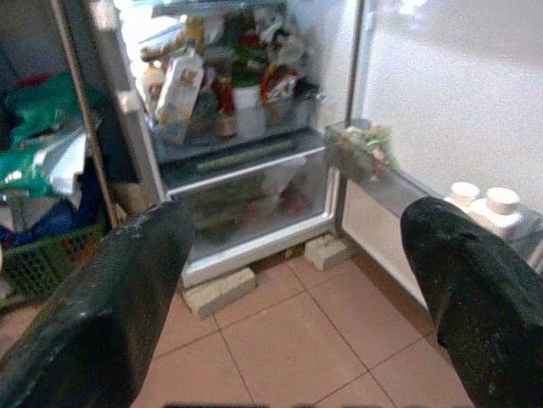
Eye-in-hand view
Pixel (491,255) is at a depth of 7 cm.
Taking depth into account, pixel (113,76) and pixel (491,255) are 65 cm apart.
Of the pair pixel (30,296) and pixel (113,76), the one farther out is pixel (30,296).
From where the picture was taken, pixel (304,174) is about 94 cm away.
